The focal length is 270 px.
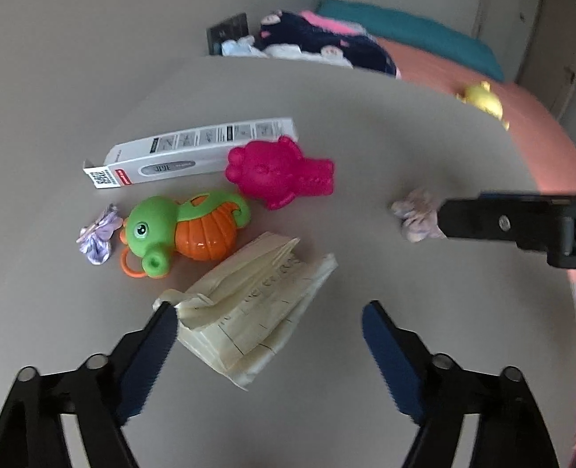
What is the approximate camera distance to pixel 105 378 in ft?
0.187

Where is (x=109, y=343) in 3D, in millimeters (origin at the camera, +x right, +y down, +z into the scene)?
(-99, 61, 121)

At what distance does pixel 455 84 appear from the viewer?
1.054 meters

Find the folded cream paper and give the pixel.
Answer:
[251,308]

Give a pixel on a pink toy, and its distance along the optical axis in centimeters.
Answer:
(279, 170), 15.7 centimeters

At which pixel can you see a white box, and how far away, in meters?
(189, 148), 0.175 meters

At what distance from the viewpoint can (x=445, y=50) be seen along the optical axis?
4.292 ft

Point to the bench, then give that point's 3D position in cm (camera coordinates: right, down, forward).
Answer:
[359, 135], at (6.6, -9.1, 23.6)

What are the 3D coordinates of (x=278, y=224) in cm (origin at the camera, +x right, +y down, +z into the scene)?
(-0.6, -0.6, 17.4)

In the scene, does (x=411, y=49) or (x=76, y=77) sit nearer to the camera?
(x=76, y=77)

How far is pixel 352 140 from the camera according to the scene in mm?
231

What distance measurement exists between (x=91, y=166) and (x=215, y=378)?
180 millimetres

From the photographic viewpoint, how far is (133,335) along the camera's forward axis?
0.077m

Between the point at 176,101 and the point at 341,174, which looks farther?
the point at 176,101

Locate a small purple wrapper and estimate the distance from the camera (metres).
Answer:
[97,236], 0.145 metres

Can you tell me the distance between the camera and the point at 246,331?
0.376ft

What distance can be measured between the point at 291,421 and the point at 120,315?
0.110 metres

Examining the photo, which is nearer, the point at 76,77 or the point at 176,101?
the point at 76,77

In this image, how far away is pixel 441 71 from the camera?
1.142 metres

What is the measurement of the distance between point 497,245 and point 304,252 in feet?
0.524

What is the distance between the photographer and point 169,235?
13.7 centimetres

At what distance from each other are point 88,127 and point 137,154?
0.366 feet
